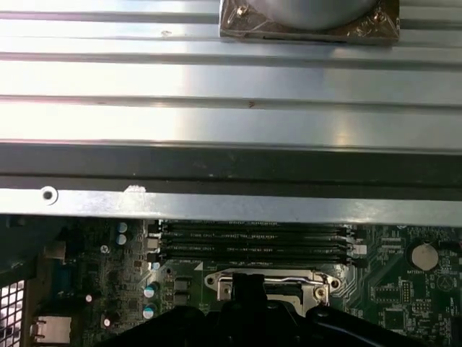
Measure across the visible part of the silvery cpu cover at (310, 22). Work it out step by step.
Physical size ≈ 15.8 cm
Edges: (220, 22), (398, 22)
Size in pixels = 398 - 220 = 178 px
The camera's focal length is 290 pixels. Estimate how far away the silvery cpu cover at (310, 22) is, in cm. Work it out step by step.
Distance = focal length · physical size / size in pixels = 290 · 15.8 / 178 = 25.7 cm
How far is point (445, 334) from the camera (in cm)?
21.2
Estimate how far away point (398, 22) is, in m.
0.251
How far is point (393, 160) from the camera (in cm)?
7.2
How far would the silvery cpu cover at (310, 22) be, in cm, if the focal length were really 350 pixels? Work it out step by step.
Distance = focal length · physical size / size in pixels = 350 · 15.8 / 178 = 31.1 cm
